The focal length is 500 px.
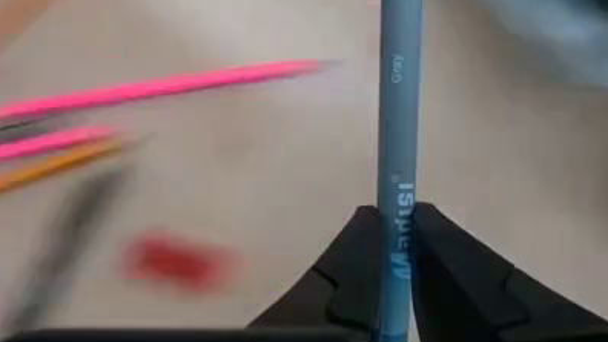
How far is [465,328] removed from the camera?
67 millimetres

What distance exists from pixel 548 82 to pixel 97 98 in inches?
9.44

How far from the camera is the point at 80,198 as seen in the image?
0.270 m

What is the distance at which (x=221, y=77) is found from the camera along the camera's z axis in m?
0.261

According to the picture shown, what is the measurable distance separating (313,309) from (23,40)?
0.856ft

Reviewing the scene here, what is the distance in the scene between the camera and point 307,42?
260 mm

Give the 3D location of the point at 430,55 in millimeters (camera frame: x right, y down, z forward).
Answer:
(68, -62, 258)

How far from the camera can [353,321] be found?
60 millimetres

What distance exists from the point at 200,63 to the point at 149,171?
62 millimetres

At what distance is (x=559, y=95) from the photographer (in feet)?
0.848

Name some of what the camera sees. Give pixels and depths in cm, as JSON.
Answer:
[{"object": "grey crayon", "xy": [398, 92], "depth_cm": 9.4}]

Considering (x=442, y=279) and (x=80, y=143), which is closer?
(x=442, y=279)

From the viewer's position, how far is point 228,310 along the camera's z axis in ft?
0.899

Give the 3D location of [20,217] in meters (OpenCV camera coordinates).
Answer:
(-0.147, 0.023, 0.272)

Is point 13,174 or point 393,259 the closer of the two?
point 393,259

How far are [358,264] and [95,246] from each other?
230 mm

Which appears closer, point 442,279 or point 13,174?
point 442,279

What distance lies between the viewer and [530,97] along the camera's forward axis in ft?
0.850
